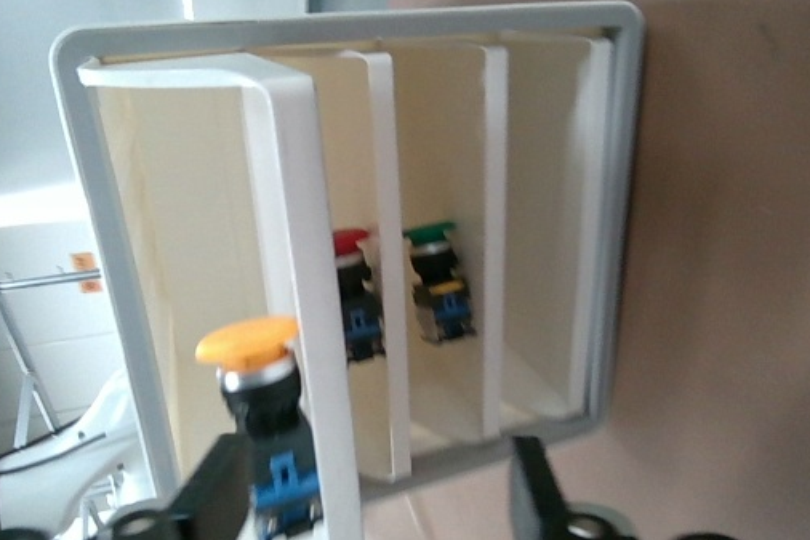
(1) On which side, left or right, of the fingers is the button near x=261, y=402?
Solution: Left.
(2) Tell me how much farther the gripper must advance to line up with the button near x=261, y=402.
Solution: Around 3.7 inches forward.
